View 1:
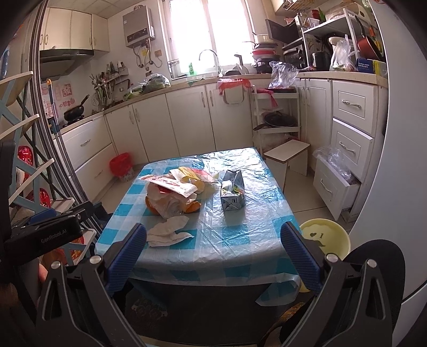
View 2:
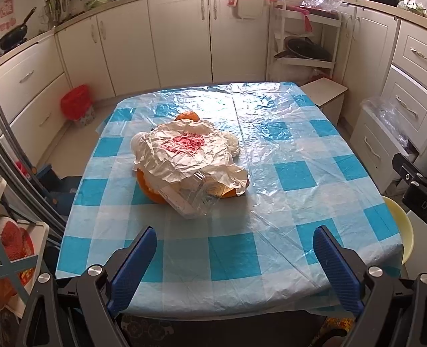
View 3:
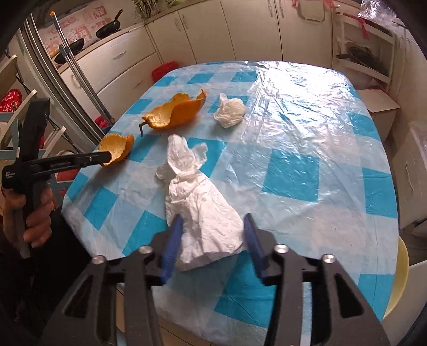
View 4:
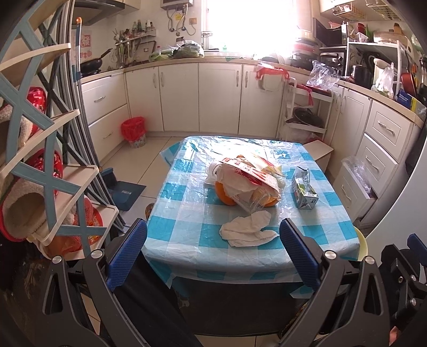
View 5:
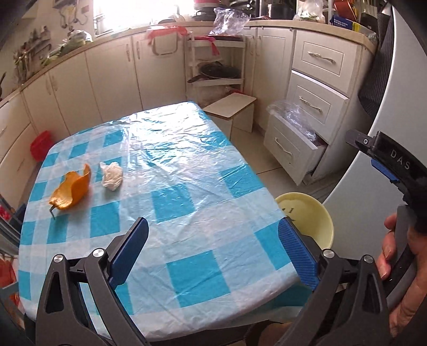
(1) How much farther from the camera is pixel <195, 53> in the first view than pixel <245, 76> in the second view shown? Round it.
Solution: 25 cm
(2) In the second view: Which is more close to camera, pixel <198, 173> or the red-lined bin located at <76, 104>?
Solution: pixel <198, 173>
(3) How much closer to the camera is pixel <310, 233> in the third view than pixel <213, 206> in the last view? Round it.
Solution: 11 cm
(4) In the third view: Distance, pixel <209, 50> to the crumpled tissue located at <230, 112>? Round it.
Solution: 126 cm
